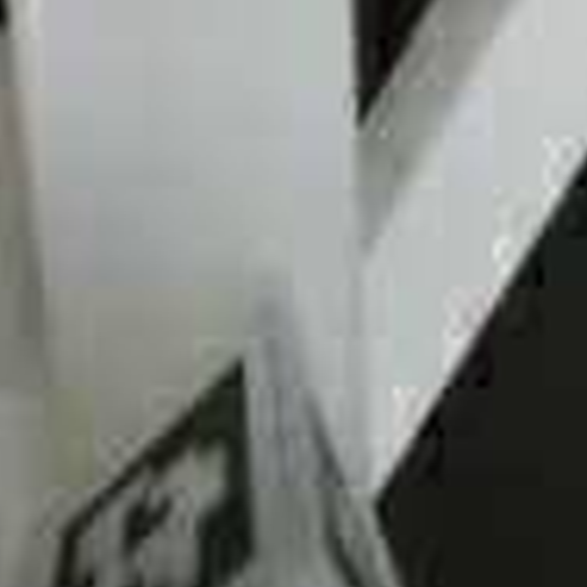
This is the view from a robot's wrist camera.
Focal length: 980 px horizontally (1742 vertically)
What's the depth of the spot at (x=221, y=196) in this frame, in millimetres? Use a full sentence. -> Seen from the camera, the spot at (x=221, y=196) lies at a depth of 96mm.
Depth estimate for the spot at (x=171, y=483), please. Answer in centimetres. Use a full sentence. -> The depth of the spot at (x=171, y=483) is 9cm.
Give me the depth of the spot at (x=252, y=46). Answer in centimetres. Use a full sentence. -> The depth of the spot at (x=252, y=46) is 9cm.
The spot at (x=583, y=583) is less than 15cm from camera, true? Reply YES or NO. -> NO
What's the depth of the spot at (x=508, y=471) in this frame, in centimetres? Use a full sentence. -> Along the camera's viewing axis, the spot at (x=508, y=471) is 22cm out.
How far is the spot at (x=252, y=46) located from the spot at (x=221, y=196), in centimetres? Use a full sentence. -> From the spot at (x=252, y=46) to the spot at (x=221, y=196) it is 1cm.
